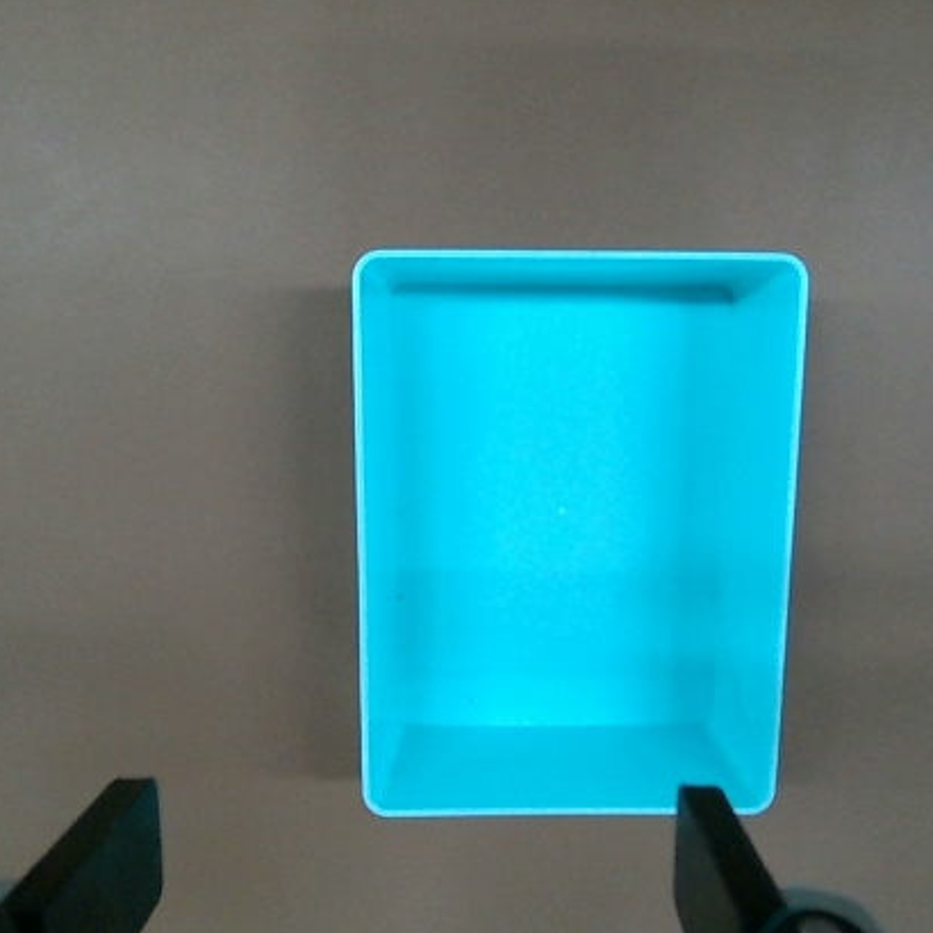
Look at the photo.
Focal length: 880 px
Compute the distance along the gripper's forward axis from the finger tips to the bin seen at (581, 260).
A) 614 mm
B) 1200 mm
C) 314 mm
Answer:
C) 314 mm
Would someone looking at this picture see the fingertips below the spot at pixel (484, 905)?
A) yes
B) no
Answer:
B) no
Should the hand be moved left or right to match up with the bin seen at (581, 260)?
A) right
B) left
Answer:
A) right
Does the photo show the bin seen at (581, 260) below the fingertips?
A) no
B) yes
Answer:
A) no
